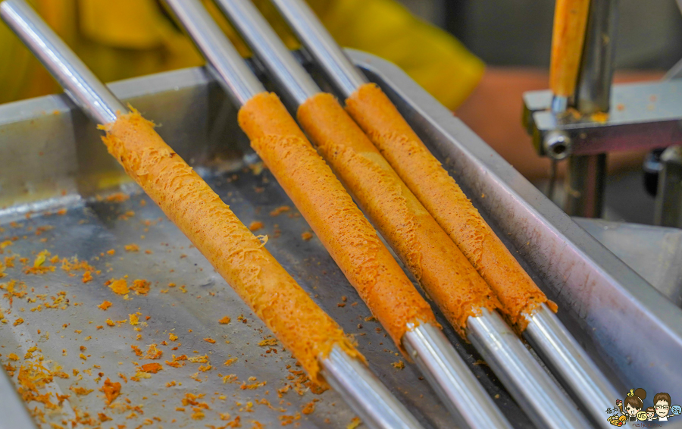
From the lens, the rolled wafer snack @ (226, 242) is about 37 cm away.
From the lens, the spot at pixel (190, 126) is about 47 cm away.
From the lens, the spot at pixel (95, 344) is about 37 cm away.
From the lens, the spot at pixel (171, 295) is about 39 cm away.
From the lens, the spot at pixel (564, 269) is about 36 cm away.
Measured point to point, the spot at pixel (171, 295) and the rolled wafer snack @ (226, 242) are 5 cm apart.
